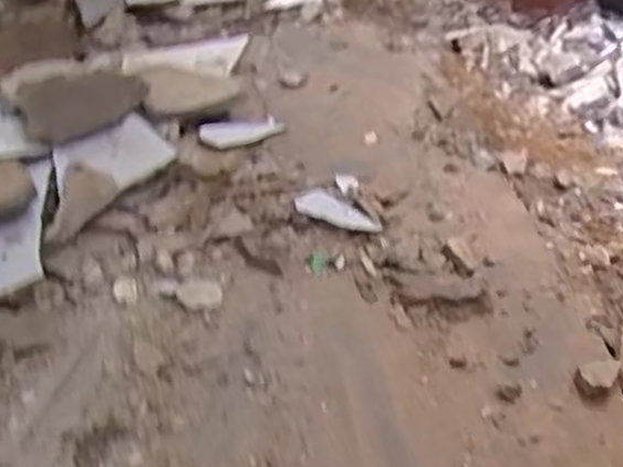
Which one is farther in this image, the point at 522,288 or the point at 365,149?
the point at 365,149

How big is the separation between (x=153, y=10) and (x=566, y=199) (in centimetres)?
66.6

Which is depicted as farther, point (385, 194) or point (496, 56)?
point (496, 56)

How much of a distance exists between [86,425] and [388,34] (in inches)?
27.57

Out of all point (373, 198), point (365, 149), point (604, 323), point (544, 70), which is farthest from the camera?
point (544, 70)

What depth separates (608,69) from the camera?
3.497 ft

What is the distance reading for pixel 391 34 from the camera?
44.34 inches

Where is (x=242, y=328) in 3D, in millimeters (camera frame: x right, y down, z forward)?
(-59, 82, 720)

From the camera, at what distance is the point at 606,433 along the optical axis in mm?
634

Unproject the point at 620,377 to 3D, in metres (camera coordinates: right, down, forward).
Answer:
(0.245, 0.115, 0.665)

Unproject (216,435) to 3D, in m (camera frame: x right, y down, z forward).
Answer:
(-0.072, 0.154, 0.633)

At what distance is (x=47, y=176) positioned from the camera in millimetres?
842

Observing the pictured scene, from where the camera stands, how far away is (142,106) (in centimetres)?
91.9

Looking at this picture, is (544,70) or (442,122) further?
(544,70)

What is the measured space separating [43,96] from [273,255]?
14.07 inches

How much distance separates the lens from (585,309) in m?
0.73

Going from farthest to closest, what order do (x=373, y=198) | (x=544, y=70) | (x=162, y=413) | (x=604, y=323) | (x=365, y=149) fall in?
(x=544, y=70), (x=365, y=149), (x=373, y=198), (x=604, y=323), (x=162, y=413)

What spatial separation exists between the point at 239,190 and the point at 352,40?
35.9cm

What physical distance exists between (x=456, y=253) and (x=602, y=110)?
14.08 inches

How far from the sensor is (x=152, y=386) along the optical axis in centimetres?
67.2

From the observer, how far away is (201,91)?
942 mm

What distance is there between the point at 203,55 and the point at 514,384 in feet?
1.86

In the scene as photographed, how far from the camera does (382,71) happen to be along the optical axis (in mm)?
1042
